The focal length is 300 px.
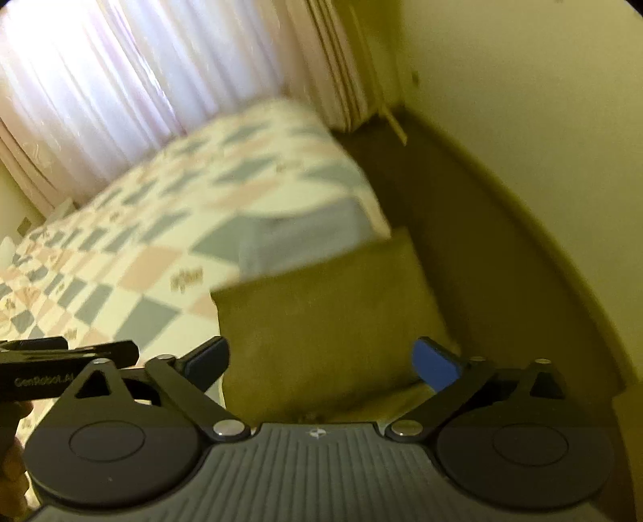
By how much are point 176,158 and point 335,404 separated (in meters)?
1.165

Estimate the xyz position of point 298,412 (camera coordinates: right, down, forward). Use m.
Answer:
(-0.026, 0.146, 0.296)

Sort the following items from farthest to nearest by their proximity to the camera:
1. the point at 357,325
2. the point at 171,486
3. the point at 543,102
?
the point at 543,102
the point at 357,325
the point at 171,486

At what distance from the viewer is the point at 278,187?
0.671 metres

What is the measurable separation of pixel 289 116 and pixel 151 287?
2.504ft

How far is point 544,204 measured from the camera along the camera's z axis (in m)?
0.926

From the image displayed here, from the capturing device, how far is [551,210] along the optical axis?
896 mm

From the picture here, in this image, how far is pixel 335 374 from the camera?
0.990 feet

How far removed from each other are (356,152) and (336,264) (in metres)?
1.551

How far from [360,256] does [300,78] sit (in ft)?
5.616

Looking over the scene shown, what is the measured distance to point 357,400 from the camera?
299 mm

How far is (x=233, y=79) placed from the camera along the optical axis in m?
1.478

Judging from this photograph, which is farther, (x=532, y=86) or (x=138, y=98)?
(x=138, y=98)

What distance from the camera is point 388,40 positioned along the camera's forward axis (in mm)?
1444

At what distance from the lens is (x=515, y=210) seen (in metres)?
1.119

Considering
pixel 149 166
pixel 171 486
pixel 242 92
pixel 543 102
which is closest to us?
pixel 171 486

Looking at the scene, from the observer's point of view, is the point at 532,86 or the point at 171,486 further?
the point at 532,86

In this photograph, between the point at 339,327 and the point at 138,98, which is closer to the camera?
the point at 339,327

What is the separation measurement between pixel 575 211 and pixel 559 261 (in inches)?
9.75

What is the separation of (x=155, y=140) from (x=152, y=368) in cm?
206.8

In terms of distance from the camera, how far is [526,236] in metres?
1.084

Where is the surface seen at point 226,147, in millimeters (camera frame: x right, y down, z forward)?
(-335, -444, 940)

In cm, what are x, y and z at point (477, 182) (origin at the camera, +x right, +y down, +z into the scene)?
(78.8, -47.4, 132.8)
